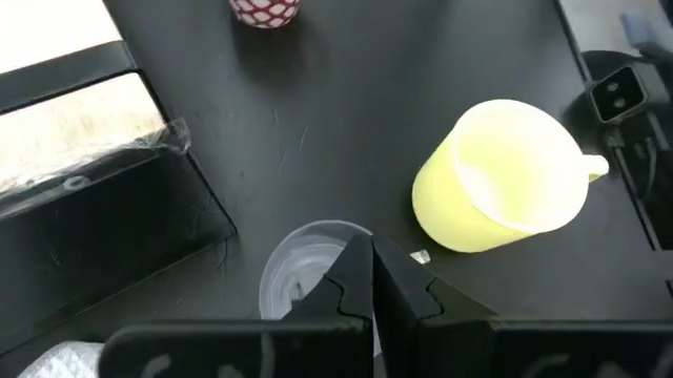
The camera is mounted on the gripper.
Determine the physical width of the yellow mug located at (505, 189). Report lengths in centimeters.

Roughly 8.0 centimeters.

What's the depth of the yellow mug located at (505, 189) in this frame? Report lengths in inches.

Close to 10.1 inches.

